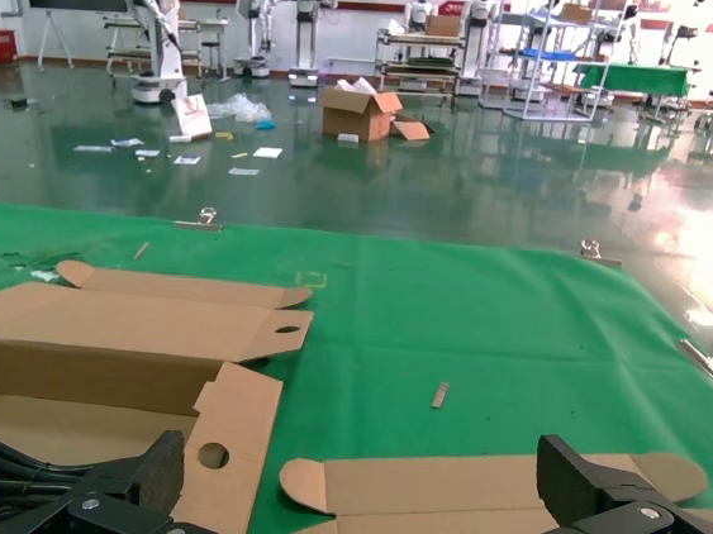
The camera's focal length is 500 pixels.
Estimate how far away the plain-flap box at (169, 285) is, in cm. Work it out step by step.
Physical span ≈ 29.7 cm
Endpoints: (58, 272), (304, 301)
Span in pixels = sqrt((304 - 58)^2 + (301 - 272)^2) = 248 px
Distance = focal length * physical span / span in pixels = 500 * 29.7 / 248 = 59.9 cm
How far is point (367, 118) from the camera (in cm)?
399.5
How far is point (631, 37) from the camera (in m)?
4.880
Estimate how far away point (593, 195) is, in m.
3.197
